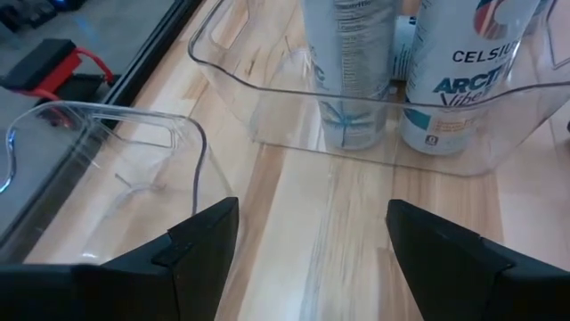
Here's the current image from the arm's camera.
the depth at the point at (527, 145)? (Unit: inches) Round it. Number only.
9
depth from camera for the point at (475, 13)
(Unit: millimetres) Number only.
142
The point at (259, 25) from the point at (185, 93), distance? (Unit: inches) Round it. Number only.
6
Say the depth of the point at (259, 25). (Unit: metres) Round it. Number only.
0.41
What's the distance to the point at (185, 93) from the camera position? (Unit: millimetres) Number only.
362
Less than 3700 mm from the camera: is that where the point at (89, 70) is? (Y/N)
Y
